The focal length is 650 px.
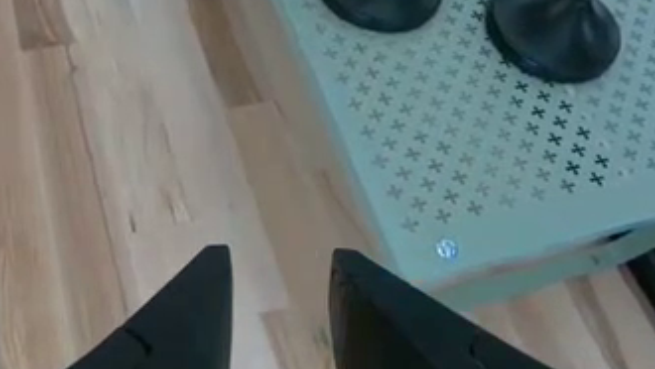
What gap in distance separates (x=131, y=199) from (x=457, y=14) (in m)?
0.225

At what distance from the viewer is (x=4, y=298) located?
35.9cm

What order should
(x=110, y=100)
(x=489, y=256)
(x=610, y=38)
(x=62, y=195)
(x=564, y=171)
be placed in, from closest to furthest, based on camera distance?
(x=489, y=256) < (x=564, y=171) < (x=610, y=38) < (x=62, y=195) < (x=110, y=100)

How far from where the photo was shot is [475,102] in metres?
0.325

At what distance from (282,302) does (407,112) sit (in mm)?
151

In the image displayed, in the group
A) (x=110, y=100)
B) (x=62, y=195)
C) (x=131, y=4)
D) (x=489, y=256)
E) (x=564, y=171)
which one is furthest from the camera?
(x=131, y=4)

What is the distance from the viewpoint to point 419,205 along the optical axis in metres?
0.289

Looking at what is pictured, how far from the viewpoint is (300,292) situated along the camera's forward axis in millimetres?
404

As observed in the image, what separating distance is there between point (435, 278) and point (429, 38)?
0.130 metres

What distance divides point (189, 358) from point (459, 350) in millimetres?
29

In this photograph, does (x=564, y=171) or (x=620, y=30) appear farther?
(x=620, y=30)

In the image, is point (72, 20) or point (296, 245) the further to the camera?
point (72, 20)

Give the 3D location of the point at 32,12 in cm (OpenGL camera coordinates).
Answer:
(-22.4, 13.1, -46.0)

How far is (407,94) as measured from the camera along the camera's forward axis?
1.046ft

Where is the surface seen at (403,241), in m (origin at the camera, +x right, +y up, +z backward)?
(0.031, -0.023, -0.279)

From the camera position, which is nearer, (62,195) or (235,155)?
(62,195)

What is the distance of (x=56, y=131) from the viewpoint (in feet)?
1.370

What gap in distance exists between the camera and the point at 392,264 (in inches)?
10.90

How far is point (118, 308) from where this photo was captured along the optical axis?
373 millimetres

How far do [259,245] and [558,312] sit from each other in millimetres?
194

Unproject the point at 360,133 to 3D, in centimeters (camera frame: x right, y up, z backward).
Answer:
(1.4, 2.3, -30.1)

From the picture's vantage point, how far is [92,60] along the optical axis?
45.1 cm

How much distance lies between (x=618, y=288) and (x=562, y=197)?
0.181 meters
